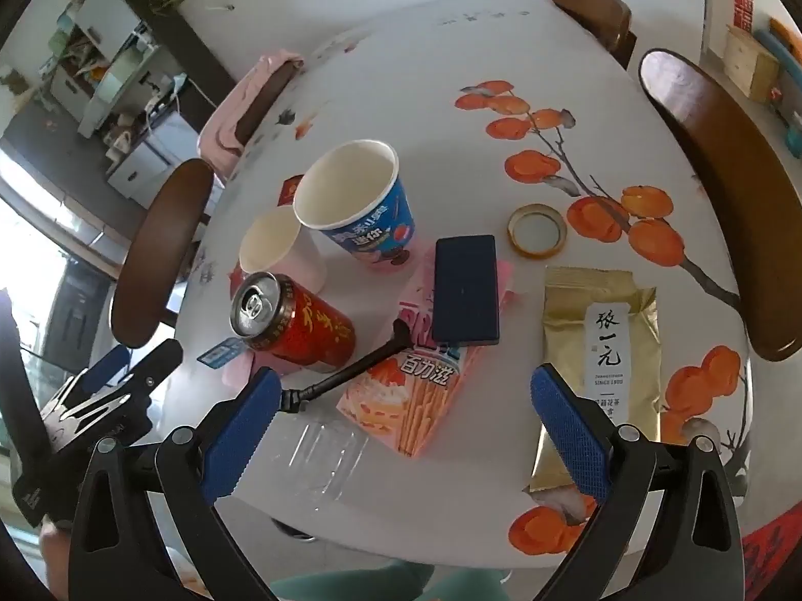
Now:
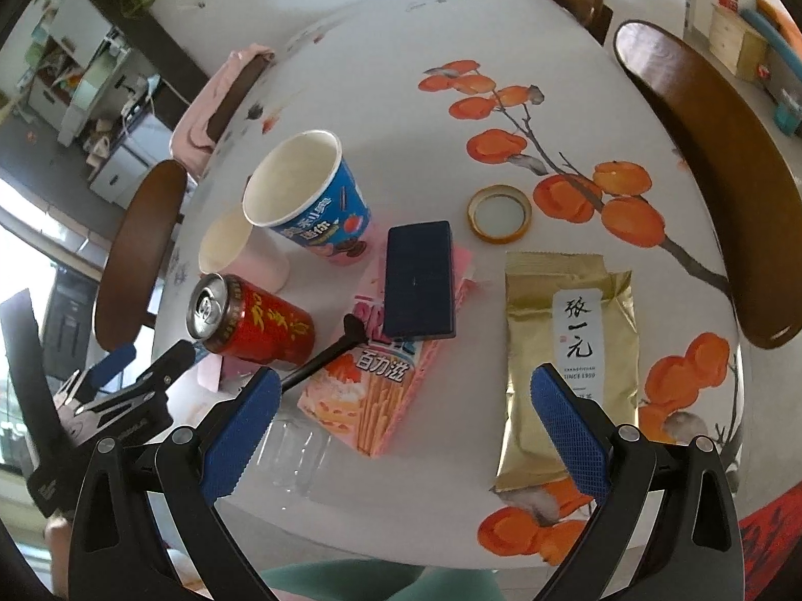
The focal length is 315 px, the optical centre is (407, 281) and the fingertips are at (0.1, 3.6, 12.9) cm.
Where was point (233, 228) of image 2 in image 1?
[275, 230]
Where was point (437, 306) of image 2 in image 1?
[484, 314]
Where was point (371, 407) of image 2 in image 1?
[415, 409]
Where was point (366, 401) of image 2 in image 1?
[410, 404]
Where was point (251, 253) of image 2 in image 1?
[296, 255]
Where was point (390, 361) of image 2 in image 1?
[434, 366]
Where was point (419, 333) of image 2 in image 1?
[465, 339]
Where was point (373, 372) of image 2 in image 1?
[417, 376]
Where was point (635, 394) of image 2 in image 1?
[657, 401]
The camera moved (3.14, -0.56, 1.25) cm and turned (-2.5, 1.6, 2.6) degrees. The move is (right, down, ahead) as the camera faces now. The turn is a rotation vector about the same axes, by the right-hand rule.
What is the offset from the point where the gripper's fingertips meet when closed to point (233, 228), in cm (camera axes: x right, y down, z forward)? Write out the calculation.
Same point in image 1: (275, 230)
Lens distortion: too large to triangulate
Estimated depth ≈ 27.1 cm
Right of the camera ≈ -16.9 cm
Down from the camera ≈ -5.1 cm
Offset = (right, down, depth) - fingertips = (-16.9, -5.1, 27.1) - (0.1, 3.6, 12.9) = (-17.0, -8.7, 14.2) cm
If I closed now, would that point be between the fingertips? no
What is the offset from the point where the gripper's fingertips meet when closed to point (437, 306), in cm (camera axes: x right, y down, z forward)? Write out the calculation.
Same point in image 1: (484, 314)
Lens distortion: small
With the camera's turn undone = (484, 314) rotated by (2.5, -1.6, -2.6) degrees = (476, 297)
Shift in x = 476 - 437 = 39 px
Pixels from centre = 476 - 407 = 69 px
Depth = (focal length × move right - pixels from centre × move ahead) / shift = (315 × 3.14 - 69 × 1.25) / 39 = (989.1 - 86.25) / 39 = 902.85 / 39 = 23.2 cm
Right of the camera = (x - centre x) × depth / focal length = (437 - 407) × 23.2 / 315 = 2.2 cm
Down from the camera = (y - centre y) × depth / focal length = (306 - 281) × 23.2 / 315 = 1.8 cm
Offset = (right, down, depth) - fingertips = (2.2, 1.8, 23.2) - (0.1, 3.6, 12.9) = (2.1, -1.8, 10.3) cm
If I closed now, would that point be between the fingertips? no
